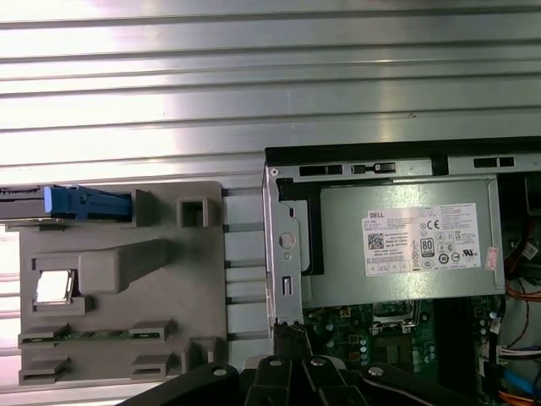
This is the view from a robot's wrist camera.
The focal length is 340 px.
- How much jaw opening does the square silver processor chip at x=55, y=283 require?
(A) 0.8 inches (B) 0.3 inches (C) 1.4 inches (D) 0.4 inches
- C
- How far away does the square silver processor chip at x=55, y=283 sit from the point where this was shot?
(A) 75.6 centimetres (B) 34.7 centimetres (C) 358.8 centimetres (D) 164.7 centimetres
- B
